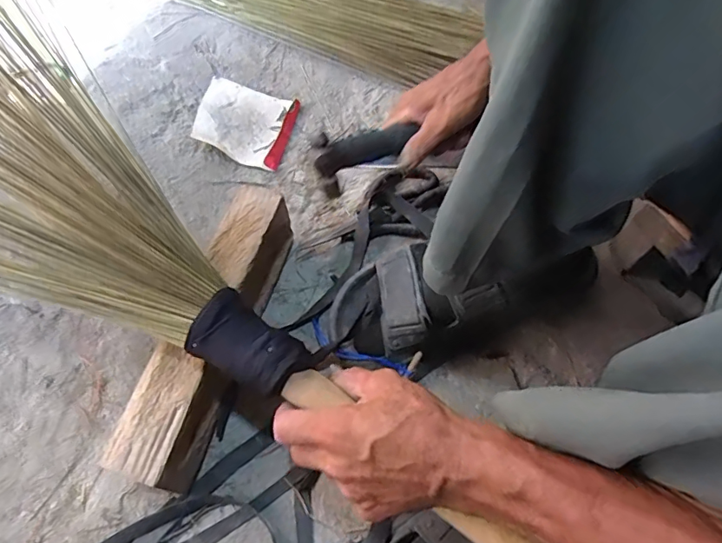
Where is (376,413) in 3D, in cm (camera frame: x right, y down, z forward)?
(0.9, 9.6, 33.5)

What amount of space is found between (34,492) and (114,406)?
101mm

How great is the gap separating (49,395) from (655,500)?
52.3cm

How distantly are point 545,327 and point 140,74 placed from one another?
2.118 feet

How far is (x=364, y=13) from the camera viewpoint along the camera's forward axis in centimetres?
77.3

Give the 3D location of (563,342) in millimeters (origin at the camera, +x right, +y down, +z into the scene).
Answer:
(209, 74, 534)

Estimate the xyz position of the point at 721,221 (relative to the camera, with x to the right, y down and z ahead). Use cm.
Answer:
(27.5, -3.8, 40.4)

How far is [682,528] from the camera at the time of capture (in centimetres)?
26.3

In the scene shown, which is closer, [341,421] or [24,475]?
[341,421]

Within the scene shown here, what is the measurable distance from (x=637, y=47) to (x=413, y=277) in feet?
1.00

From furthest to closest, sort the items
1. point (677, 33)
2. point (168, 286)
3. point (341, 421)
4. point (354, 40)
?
1. point (354, 40)
2. point (168, 286)
3. point (341, 421)
4. point (677, 33)

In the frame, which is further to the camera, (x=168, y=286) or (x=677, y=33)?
(x=168, y=286)

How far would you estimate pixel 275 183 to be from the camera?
25.00 inches

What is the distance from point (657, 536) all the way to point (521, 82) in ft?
0.77

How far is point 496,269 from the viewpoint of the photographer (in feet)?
1.28

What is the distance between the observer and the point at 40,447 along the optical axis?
46.0cm

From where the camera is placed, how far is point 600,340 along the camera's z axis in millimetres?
532

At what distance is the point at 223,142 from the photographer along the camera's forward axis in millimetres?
649

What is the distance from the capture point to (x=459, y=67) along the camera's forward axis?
49.1 centimetres

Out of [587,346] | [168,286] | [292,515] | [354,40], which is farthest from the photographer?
[354,40]

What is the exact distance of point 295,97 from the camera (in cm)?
70.7

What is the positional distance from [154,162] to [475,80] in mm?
412

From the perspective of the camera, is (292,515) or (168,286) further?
(292,515)
